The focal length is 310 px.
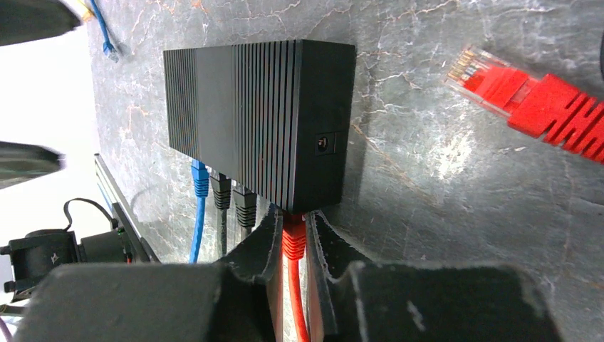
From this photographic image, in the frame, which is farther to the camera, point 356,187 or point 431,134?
point 356,187

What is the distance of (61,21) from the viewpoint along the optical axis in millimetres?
131

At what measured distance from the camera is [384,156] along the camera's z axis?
0.119m

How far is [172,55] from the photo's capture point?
194 millimetres

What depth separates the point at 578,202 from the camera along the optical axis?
0.077 meters

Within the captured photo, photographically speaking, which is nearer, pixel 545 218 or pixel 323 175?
pixel 545 218

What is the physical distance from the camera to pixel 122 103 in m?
0.426

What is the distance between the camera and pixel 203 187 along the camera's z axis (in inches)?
8.71

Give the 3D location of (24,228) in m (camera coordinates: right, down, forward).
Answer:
(-0.588, 0.120, 0.650)

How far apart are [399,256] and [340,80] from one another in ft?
0.238

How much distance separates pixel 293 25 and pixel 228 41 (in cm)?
6.3

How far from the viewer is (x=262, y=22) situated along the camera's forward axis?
163 millimetres

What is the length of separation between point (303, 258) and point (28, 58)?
67.9 cm

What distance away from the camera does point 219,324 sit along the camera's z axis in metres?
0.041

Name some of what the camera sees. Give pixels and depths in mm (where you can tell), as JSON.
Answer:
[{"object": "loose red plug", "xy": [498, 81], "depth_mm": 76}, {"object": "blue cable", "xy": [199, 182]}, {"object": "black ribbed switch", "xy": [257, 121], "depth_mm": 133}]

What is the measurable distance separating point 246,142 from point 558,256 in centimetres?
11.7

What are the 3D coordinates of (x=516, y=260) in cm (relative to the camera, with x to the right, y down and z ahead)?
(6.3, 2.6, 9.0)
